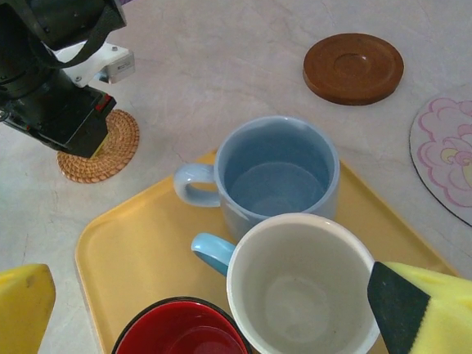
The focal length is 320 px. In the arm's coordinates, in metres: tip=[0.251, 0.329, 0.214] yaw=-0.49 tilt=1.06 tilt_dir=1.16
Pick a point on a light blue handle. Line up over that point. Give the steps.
Light blue handle: pixel (215, 252)
Where the gripper would land: (238, 323)
Gap right in the image ≈ -0.014 m
Gap up in the image ≈ 0.043 m
Image right, in the arm's axes = (cos(yaw), sin(yaw)) = (cos(-0.49), sin(-0.49)) = (0.882, -0.471)
Image up, in the arm's axes = (-sin(yaw), cos(yaw)) = (0.471, 0.882)
Move = gap right * image right + gap up * image up = -0.014 * (0.882, -0.471) + 0.043 * (0.471, 0.882) = (0.008, 0.045) m
Target = tip + move = (0.251, 0.329) + (0.008, 0.045) = (0.259, 0.374) m
Distance to move = sqrt(0.008^2 + 0.045^2) = 0.046 m
Lined up to begin with (within 0.02 m)? 0.046 >= 0.02, so no
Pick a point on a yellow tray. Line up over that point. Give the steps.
Yellow tray: pixel (141, 243)
Where the gripper would land: (238, 323)
Gap right in the image ≈ -0.098 m
Gap up in the image ≈ 0.086 m
Image right, in the arm's axes = (cos(yaw), sin(yaw)) = (cos(-0.49), sin(-0.49)) = (0.882, -0.471)
Image up, in the arm's axes = (-sin(yaw), cos(yaw)) = (0.471, 0.882)
Move = gap right * image right + gap up * image up = -0.098 * (0.882, -0.471) + 0.086 * (0.471, 0.882) = (-0.046, 0.122) m
Target = tip + move = (0.251, 0.329) + (-0.046, 0.122) = (0.205, 0.451) m
Distance to move = sqrt((-0.046)^2 + 0.122^2) = 0.130 m
Lined up to begin with (within 0.02 m)? 0.130 >= 0.02, so no
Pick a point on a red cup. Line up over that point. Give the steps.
Red cup: pixel (182, 330)
Where the gripper would land: (238, 323)
Gap right in the image ≈ -0.051 m
Gap up in the image ≈ 0.007 m (measured parallel to the ground, though from here the point appears below the landing spot)
Image right, in the arm's axes = (cos(yaw), sin(yaw)) = (cos(-0.49), sin(-0.49)) = (0.882, -0.471)
Image up, in the arm's axes = (-sin(yaw), cos(yaw)) = (0.471, 0.882)
Move = gap right * image right + gap up * image up = -0.051 * (0.882, -0.471) + 0.007 * (0.471, 0.882) = (-0.042, 0.030) m
Target = tip + move = (0.251, 0.329) + (-0.042, 0.030) = (0.209, 0.359) m
Distance to move = sqrt((-0.042)^2 + 0.030^2) = 0.052 m
Lined up to begin with (within 0.02 m)? 0.052 >= 0.02, so no
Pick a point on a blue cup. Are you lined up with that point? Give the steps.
Blue cup: pixel (280, 170)
Where the gripper would land: (238, 323)
Gap right in the image ≈ 0.042 m
Gap up in the image ≈ 0.146 m
Image right, in the arm's axes = (cos(yaw), sin(yaw)) = (cos(-0.49), sin(-0.49)) = (0.882, -0.471)
Image up, in the arm's axes = (-sin(yaw), cos(yaw)) = (0.471, 0.882)
Move = gap right * image right + gap up * image up = 0.042 * (0.882, -0.471) + 0.146 * (0.471, 0.882) = (0.106, 0.109) m
Target = tip + move = (0.251, 0.329) + (0.106, 0.109) = (0.357, 0.438) m
Distance to move = sqrt(0.106^2 + 0.109^2) = 0.152 m
Lined up (within 0.02 m)? 0.152 >= 0.02, so no
